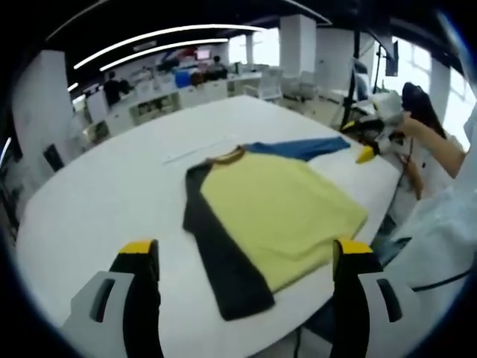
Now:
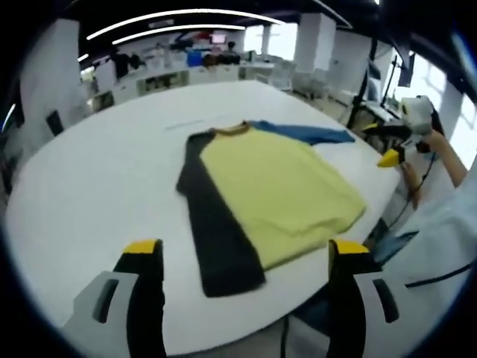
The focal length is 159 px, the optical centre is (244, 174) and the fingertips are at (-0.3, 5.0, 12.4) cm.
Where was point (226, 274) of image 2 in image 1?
[239, 300]
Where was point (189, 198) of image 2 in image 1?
[196, 236]
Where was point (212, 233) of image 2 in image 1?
[221, 265]
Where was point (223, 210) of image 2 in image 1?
[227, 242]
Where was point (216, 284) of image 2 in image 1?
[232, 309]
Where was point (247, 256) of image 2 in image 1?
[256, 282]
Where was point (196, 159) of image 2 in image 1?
[197, 195]
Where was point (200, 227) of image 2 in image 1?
[210, 261]
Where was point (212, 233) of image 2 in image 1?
[222, 265]
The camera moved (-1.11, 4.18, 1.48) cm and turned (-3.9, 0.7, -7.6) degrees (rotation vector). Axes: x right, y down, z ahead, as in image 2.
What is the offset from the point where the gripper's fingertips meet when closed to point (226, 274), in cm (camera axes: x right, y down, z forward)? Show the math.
In image 1: (239, 300)
Lens distortion: too large to triangulate
Estimated depth ≈ 18.5 cm
Right of the camera ≈ -2.4 cm
Down from the camera ≈ 13.6 cm
From the fingertips = (right, down, depth) - fingertips = (-2.4, 13.6, 18.5) - (-0.3, 5.0, 12.4) = (-2.1, 8.6, 6.1) cm
If I closed now, would that point be between the fingertips? no
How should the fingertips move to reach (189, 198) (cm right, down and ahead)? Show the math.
In image 1: (196, 236)
Lens distortion: too large to triangulate
Estimated depth ≈ 26.8 cm
Right of the camera ≈ -9.8 cm
Down from the camera ≈ 4.3 cm
From the fingertips = (right, down, depth) - fingertips = (-9.8, 4.3, 26.8) - (-0.3, 5.0, 12.4) = (-9.5, -0.7, 14.4) cm
If I closed now, would that point be between the fingertips? no
